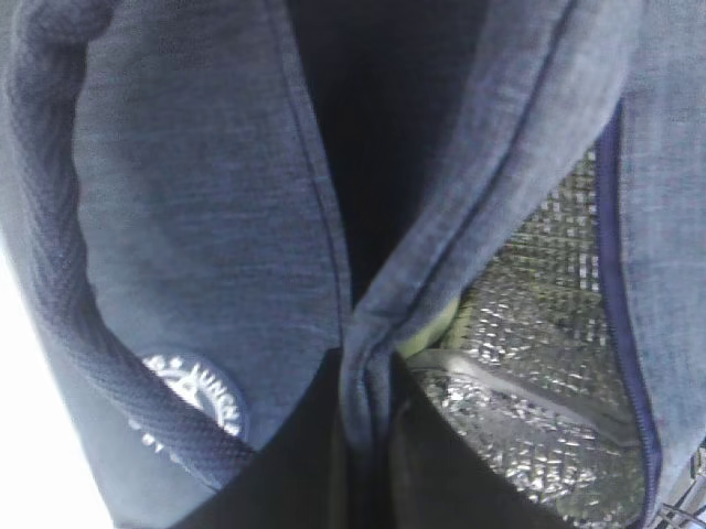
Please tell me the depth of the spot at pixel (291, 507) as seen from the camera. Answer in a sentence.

The spot at pixel (291, 507) has a depth from the camera of 6.4 cm.

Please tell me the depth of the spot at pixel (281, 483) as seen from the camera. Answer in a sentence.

The spot at pixel (281, 483) has a depth from the camera of 7.0 cm.

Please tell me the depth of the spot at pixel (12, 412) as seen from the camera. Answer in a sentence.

The spot at pixel (12, 412) has a depth from the camera of 19.8 cm.

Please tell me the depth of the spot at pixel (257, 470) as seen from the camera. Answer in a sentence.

The spot at pixel (257, 470) has a depth from the camera of 7.4 cm.

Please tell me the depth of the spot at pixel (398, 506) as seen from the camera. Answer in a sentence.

The spot at pixel (398, 506) has a depth from the camera of 6.6 cm.

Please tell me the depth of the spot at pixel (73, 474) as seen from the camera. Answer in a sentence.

The spot at pixel (73, 474) has a depth from the camera of 21.3 cm.

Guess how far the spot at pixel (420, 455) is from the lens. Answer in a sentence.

The distance from the camera to the spot at pixel (420, 455) is 7.7 cm.

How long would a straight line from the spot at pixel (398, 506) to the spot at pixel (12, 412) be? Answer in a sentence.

The direct distance between the spot at pixel (398, 506) and the spot at pixel (12, 412) works out to 18.6 cm.

